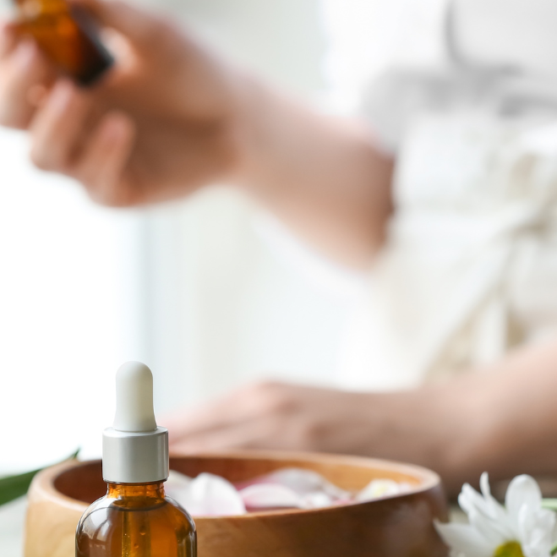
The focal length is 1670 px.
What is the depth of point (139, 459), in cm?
53.9
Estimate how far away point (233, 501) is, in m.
0.648
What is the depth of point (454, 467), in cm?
89.5
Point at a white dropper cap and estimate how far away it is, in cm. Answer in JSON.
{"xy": [134, 432], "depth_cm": 54.1}
